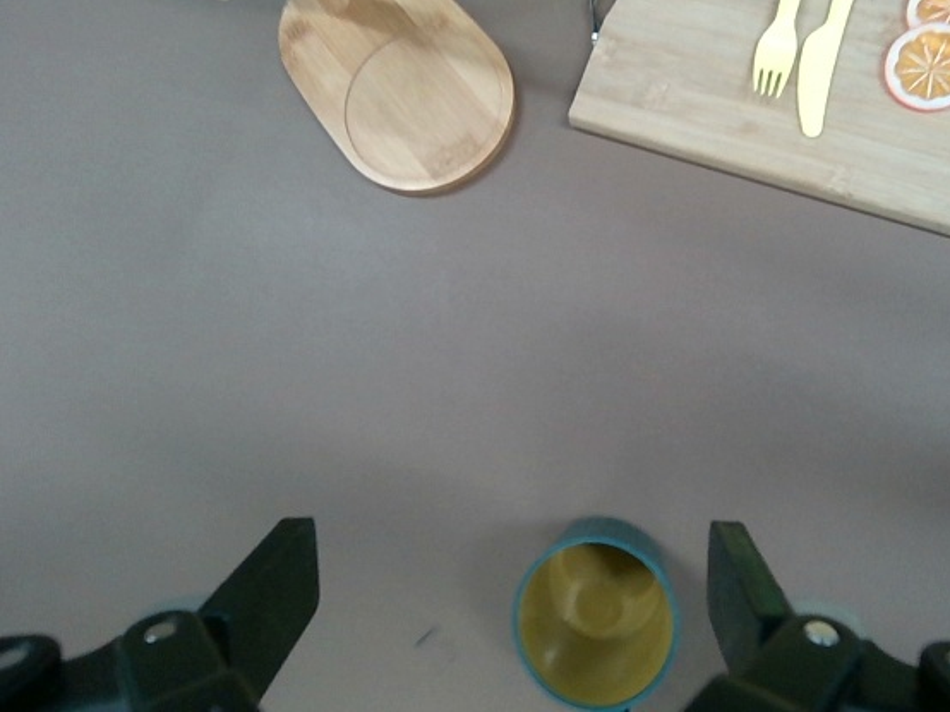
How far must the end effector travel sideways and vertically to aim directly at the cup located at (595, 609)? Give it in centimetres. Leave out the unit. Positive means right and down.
[3, 14]

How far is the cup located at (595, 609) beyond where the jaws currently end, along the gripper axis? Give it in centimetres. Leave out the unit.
22

